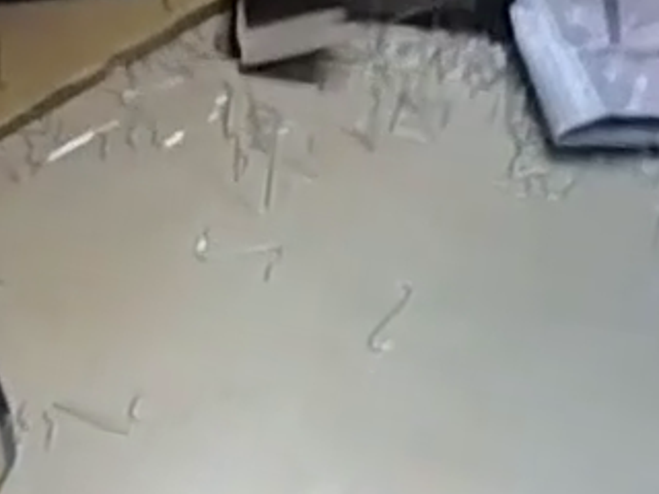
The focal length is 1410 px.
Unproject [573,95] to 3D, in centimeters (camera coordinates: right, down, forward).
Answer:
(10.4, -6.4, 60.5)

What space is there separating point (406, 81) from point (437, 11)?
46 millimetres

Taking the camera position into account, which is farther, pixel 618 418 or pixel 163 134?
pixel 163 134

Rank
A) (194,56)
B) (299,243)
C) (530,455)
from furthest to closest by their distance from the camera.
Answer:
(194,56) → (299,243) → (530,455)

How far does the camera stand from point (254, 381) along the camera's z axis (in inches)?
20.95

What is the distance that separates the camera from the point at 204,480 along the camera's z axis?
0.502 meters

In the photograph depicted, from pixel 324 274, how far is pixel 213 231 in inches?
2.00

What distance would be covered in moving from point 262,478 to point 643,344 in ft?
0.525

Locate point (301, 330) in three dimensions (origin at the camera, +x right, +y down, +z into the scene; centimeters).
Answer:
(-1.1, 3.3, 54.7)

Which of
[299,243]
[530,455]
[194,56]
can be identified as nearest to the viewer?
[530,455]

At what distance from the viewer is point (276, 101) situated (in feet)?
2.067

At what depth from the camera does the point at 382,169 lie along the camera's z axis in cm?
60.4

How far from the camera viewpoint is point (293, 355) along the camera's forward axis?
1.772 feet

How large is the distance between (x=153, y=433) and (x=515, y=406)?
0.136 metres

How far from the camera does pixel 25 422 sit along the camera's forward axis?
0.511m

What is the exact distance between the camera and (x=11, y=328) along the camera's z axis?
21.66 inches

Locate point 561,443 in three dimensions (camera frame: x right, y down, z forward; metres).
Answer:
(0.085, 0.072, 0.519)

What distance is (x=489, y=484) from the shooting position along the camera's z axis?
505 millimetres

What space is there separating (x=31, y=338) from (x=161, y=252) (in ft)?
0.210

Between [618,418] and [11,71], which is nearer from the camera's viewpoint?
[618,418]

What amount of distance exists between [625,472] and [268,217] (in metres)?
0.178

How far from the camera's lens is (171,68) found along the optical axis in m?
0.640

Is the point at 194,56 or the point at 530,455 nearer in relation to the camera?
the point at 530,455
